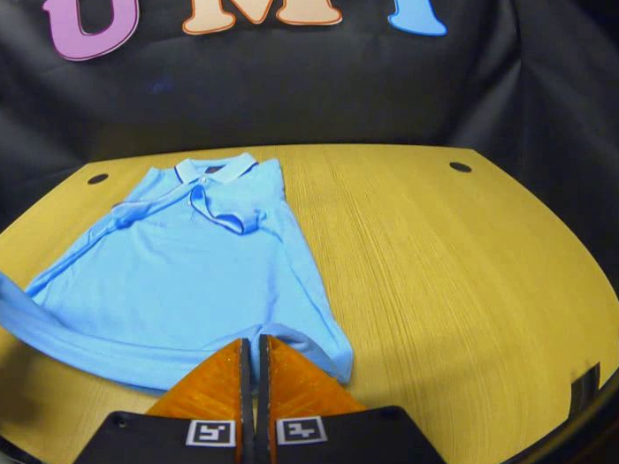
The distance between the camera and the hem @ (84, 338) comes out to 7 inches.
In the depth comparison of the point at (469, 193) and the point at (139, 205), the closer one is the point at (139, 205).
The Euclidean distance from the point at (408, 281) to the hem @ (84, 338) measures 13 inches.
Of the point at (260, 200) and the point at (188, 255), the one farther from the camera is the point at (260, 200).
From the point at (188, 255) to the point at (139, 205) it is 6 inches.
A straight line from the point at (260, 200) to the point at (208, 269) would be 6 inches long.
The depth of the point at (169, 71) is 19 inches.
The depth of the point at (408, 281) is 12 inches.
